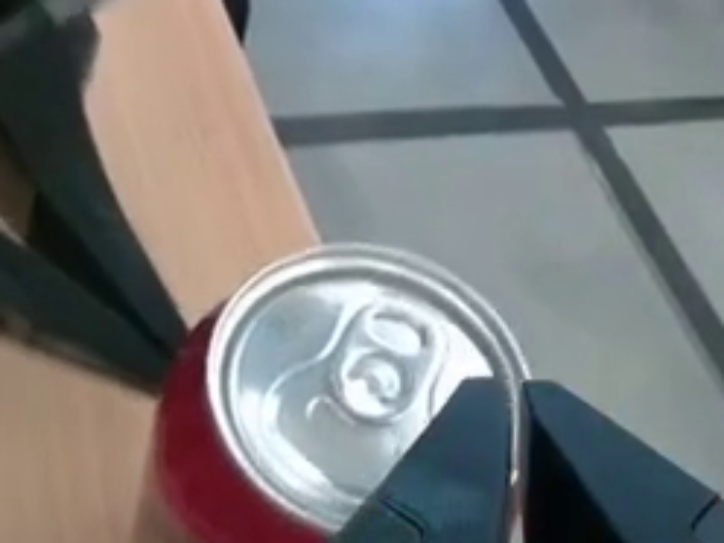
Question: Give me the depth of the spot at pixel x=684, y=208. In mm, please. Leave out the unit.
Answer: 1861

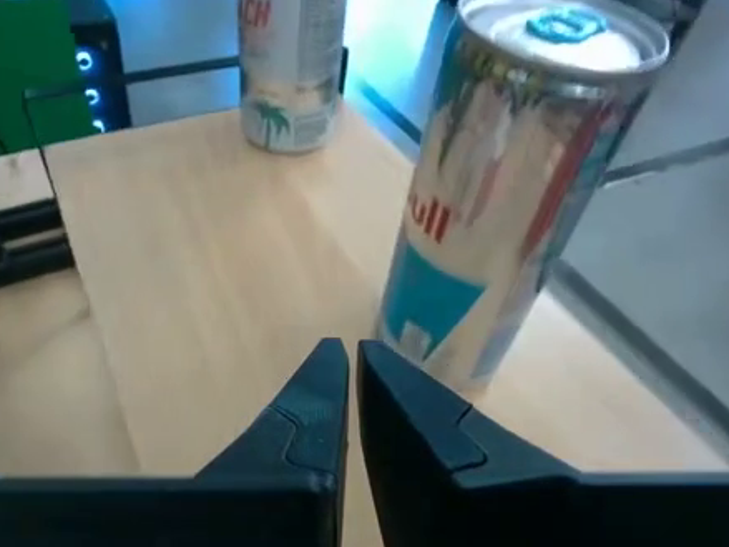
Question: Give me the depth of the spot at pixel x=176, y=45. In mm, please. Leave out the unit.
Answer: 2515

